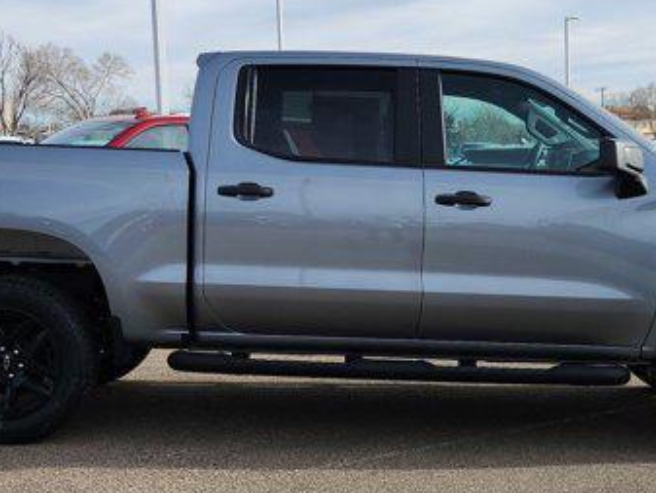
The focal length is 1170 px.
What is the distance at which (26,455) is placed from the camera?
5997 millimetres

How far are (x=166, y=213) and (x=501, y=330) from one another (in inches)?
70.8

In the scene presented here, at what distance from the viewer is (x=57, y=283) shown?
6.39 metres

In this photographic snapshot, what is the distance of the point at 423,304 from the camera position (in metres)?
5.89

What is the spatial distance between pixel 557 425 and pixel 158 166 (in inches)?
105

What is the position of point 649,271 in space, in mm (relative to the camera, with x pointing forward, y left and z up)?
(5816, -1624, -127)

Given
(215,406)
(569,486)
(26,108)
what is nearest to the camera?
(569,486)

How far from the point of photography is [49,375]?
6158 millimetres

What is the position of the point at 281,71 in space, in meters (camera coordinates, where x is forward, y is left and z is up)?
(6.18, 0.24, 0.92)

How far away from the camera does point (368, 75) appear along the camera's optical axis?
6.13 m

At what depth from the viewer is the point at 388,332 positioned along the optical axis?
6.00m

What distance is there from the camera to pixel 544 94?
6.00 metres

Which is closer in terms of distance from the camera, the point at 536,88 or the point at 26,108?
the point at 536,88

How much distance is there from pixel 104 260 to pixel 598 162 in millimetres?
2544

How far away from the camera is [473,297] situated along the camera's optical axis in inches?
231

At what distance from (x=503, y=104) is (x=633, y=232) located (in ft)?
3.12

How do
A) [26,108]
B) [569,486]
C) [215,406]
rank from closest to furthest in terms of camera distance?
[569,486]
[215,406]
[26,108]

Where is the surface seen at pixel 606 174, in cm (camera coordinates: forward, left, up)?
(585, -141, 37)

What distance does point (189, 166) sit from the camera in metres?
6.02

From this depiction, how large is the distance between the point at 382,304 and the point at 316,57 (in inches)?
53.6

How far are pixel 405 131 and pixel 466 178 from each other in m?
0.41

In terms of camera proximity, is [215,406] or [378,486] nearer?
[378,486]
